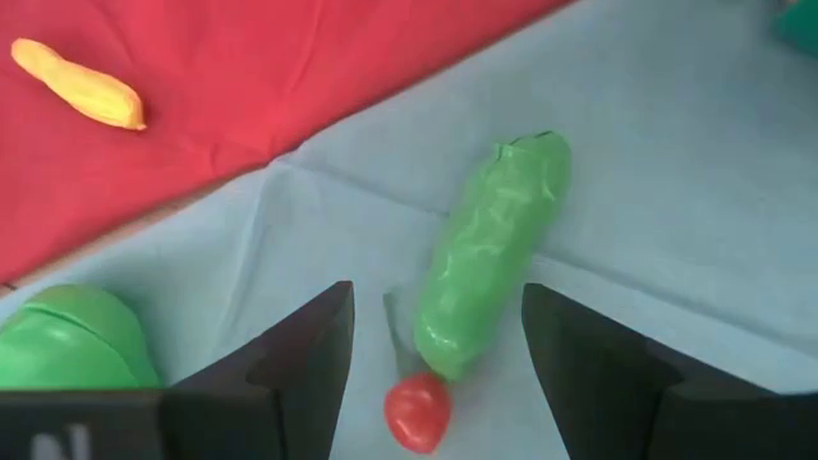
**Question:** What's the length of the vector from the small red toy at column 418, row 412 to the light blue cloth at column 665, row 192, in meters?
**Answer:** 0.115

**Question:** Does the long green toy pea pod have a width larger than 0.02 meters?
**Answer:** yes

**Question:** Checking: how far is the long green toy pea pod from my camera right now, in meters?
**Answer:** 0.131

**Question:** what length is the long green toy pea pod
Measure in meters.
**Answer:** 0.089

